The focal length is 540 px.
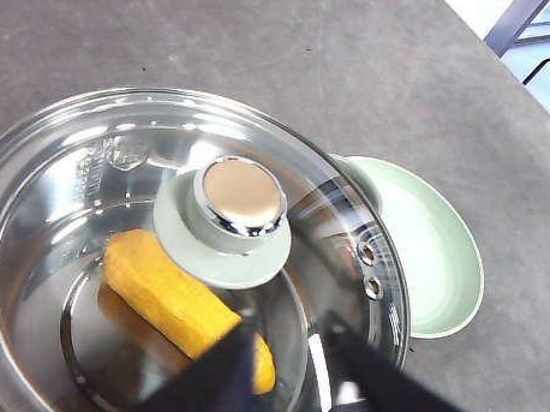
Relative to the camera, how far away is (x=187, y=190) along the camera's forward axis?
0.889ft

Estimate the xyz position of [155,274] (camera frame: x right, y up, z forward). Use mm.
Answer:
(-74, -43, 340)

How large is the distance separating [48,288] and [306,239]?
6.65 inches

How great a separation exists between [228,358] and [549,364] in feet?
1.714

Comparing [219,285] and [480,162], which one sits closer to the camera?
[219,285]

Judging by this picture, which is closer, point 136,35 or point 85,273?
point 85,273

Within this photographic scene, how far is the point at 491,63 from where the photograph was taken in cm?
86.8

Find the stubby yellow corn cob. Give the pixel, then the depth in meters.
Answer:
(180,304), 0.336 meters

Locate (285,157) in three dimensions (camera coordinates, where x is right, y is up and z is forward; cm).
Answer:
(0.7, 3.3, 37.4)

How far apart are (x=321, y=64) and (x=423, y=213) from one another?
235 mm

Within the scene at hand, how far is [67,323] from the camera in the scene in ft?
1.128

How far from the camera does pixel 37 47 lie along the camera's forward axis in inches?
20.57

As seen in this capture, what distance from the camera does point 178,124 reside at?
36.3cm

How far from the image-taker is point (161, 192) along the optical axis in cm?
27.4

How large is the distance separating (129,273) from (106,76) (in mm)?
266

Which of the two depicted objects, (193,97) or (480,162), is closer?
(193,97)

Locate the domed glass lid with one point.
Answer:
(79, 207)

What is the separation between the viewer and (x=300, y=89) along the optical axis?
0.640 m

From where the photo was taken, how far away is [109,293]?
0.363 metres
